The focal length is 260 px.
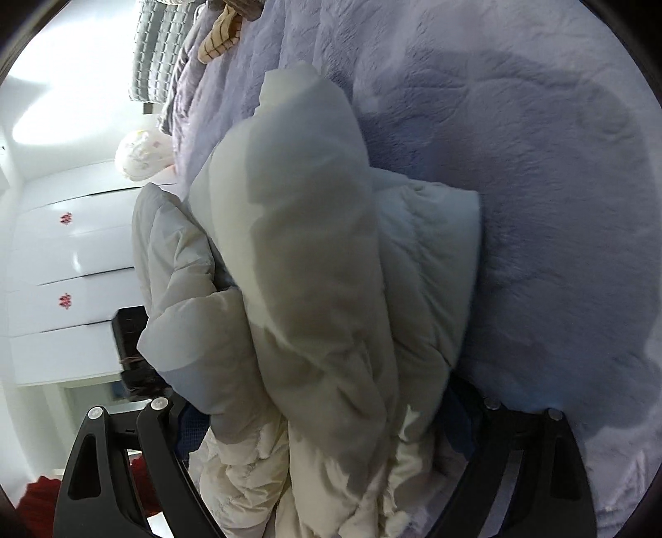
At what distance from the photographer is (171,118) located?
3.373ft

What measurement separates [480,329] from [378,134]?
0.333 ft

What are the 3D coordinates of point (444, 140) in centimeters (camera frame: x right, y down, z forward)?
(4.7, -5.6, 8.2)

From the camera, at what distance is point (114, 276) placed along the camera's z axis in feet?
4.768

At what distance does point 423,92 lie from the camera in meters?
0.081

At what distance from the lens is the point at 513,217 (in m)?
0.067

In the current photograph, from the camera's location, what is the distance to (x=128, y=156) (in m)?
1.389

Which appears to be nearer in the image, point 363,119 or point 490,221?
point 490,221

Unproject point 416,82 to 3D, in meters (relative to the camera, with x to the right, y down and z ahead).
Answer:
(0.040, -0.089, 0.082)

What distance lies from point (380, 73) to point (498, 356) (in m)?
0.142

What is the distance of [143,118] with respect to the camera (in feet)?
4.488

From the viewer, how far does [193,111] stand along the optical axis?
85.9cm

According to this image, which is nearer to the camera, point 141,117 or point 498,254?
point 498,254

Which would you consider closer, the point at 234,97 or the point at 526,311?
the point at 526,311

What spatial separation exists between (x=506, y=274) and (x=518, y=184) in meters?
0.032

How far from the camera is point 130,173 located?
1.485 m

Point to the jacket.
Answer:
(315, 290)

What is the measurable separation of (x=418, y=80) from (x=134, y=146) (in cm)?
228.6
